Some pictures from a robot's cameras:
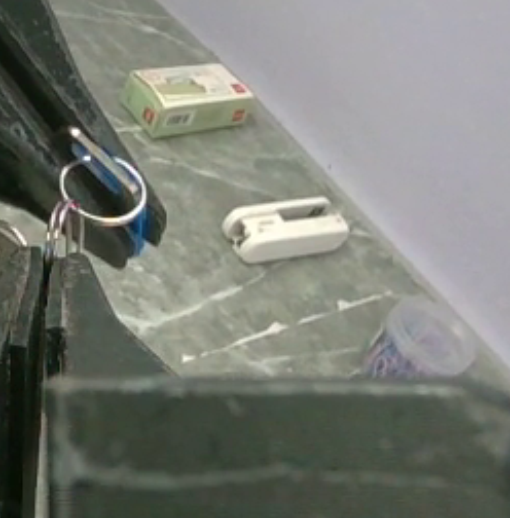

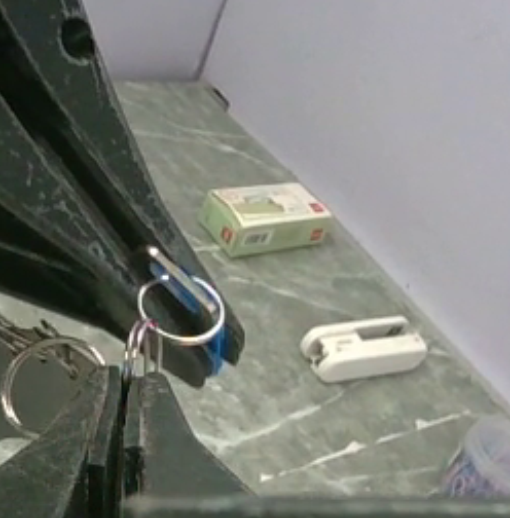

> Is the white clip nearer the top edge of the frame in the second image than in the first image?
no
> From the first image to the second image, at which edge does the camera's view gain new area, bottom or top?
top
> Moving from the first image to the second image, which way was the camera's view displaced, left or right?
left
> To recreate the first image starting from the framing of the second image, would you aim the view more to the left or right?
right
